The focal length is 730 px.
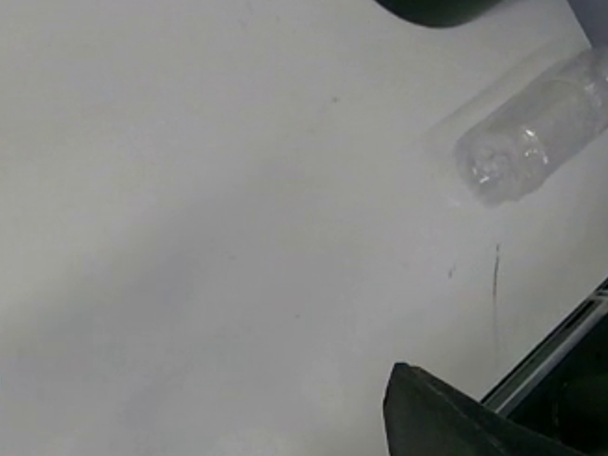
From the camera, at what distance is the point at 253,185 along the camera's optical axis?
49.5cm

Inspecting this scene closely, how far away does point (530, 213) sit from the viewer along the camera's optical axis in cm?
62.2

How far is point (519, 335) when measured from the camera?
23.24 inches

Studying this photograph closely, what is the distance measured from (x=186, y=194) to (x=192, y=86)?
7.4 cm

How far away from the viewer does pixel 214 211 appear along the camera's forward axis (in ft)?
1.563

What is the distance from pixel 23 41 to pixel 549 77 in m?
0.443

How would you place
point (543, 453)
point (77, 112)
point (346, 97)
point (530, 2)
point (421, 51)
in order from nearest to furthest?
point (543, 453)
point (77, 112)
point (346, 97)
point (421, 51)
point (530, 2)

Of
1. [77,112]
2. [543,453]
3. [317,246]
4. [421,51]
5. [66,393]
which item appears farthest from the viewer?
[421,51]

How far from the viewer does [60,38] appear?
0.446 metres

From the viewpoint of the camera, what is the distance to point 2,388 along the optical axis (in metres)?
0.386

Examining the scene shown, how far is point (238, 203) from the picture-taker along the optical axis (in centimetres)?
48.6

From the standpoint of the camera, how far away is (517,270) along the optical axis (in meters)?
0.602

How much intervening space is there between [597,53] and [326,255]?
0.359 meters

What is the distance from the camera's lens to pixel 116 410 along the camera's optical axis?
1.366 ft

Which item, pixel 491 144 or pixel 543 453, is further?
pixel 491 144

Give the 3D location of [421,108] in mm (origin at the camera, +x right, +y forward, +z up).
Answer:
(88, 583, 90)

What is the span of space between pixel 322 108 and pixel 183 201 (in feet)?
0.435

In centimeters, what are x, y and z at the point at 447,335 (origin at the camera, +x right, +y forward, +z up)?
(10.5, 55.3, -8.1)

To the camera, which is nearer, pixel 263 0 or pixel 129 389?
pixel 129 389

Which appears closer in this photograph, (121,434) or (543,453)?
(543,453)

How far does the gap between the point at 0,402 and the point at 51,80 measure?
0.195 meters

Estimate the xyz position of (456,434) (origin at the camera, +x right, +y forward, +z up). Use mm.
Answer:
(22, 106, -30)

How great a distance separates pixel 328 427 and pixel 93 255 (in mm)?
193
